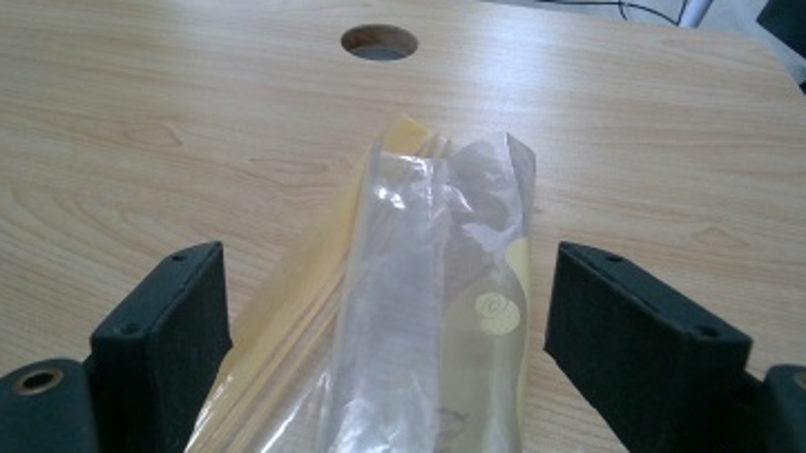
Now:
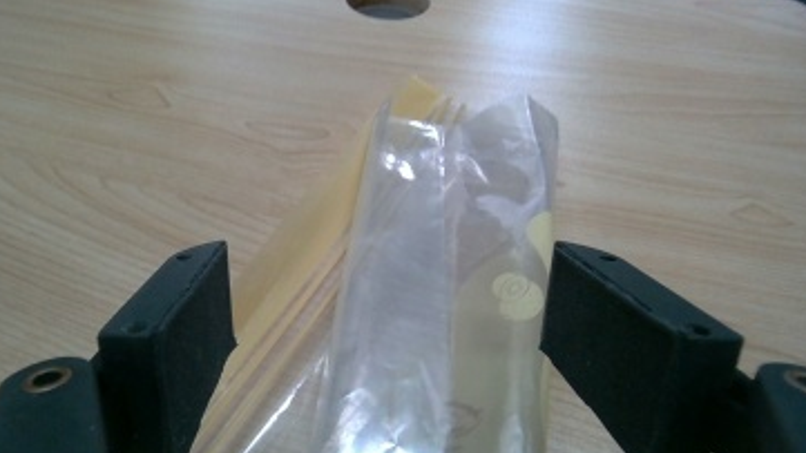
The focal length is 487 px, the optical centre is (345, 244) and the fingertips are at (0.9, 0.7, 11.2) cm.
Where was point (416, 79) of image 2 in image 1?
[406, 116]
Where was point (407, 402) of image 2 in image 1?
[401, 409]
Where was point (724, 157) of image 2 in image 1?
[687, 184]
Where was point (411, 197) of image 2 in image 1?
[403, 225]
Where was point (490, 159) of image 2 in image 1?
[473, 190]
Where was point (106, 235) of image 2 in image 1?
[126, 264]
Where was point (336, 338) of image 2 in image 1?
[336, 353]
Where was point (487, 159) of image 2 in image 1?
[471, 190]
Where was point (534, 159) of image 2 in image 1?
[512, 190]
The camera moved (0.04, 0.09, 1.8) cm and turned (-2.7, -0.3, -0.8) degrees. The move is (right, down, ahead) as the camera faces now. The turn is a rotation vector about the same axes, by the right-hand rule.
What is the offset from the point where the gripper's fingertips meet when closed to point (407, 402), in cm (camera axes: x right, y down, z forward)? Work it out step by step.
Same point in image 1: (401, 409)
Lens distortion: small
Without the rotation = (401, 409) rotated by (2.7, 0.3, 0.8) degrees = (401, 385)
Disparity in y = 385 − 402 = -17 px
Pixels from centre = 385 − 244 = 141 px
Depth = (focal length × move down − pixels from centre × move ahead) ÷ disparity = (487 × 0.09 − 141 × 1.8) ÷ (-17) = (43.83 − 253.8) ÷ (-17) = -209.97 ÷ (-17) = 12.4 cm
Right of the camera = (x − centre x) × depth ÷ focal length = (407 − 345) × 12.4 ÷ 487 = 1.6 cm
Down from the camera = (y − centre y) × depth ÷ focal length = (402 − 244) × 12.4 ÷ 487 = 4.0 cm
From the fingertips = (right, down, depth) − fingertips = (1.6, 4.0, 12.4) − (0.9, 0.7, 11.2) = (0.7, 3.3, 1.2) cm
Between the fingers? no
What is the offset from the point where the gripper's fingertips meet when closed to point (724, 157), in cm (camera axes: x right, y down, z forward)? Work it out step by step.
Same point in image 1: (687, 184)
Lens distortion: small
Without the rotation = (687, 184) rotated by (2.7, 0.3, 0.8) degrees = (694, 165)
Disparity in x = 694 − 724 = -30 px
Pixels from centre = 694 − 345 = 349 px
Depth = (focal length × move right − pixels from centre × move ahead) ÷ disparity = (487 × 0.04 − 349 × 1.8) ÷ (-30) = (19.48 − 628.2) ÷ (-30) = -608.72 ÷ (-30) = 20.3 cm
Right of the camera ≈ 16.0 cm
Down from the camera ≈ -3.7 cm
From the fingertips = (right, down, depth) − fingertips = (16.0, -3.7, 20.3) − (0.9, 0.7, 11.2) = (15.1, -4.4, 9.1) cm
Between the fingers? no
